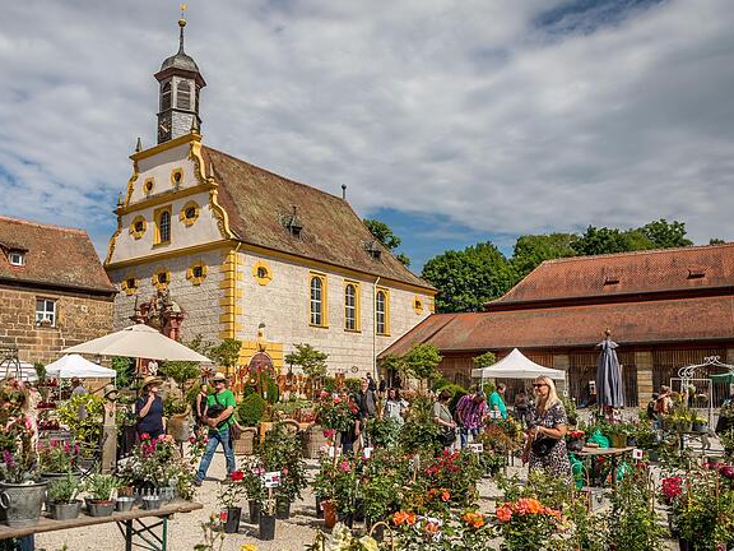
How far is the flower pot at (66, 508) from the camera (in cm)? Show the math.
Edges: (47, 510), (80, 509)
True span: about 24.4 cm
Span in pixels = sqrt((80 - 47)^2 + (510 - 509)^2) = 33 px
Focal length: about 730 px
Distance from the camera = focal length * true span / span in pixels = 730 * 24.4 / 33 = 539.8 cm
